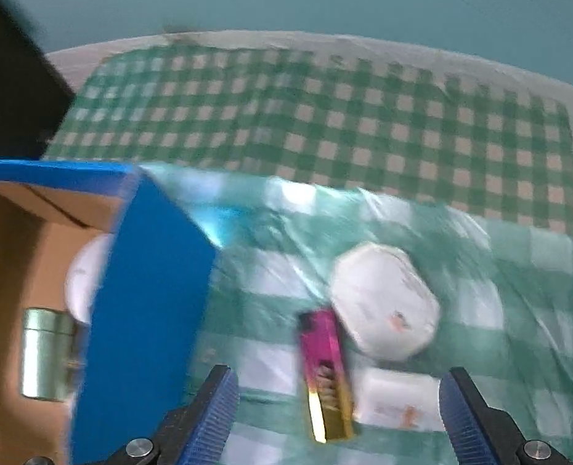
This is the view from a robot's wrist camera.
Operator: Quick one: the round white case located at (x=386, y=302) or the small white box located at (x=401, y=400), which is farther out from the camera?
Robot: round white case
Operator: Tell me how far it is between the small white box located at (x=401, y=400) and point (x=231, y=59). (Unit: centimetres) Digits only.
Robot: 79.4
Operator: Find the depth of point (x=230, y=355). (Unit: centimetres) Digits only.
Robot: 22.9
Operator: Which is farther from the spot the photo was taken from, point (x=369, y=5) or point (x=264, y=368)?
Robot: point (x=369, y=5)
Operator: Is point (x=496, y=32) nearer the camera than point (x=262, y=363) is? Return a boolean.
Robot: false
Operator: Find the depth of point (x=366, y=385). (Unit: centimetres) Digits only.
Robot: 18.2
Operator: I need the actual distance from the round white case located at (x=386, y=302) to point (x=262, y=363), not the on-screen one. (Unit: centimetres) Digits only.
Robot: 8.5
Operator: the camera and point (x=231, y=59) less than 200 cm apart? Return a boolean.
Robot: true
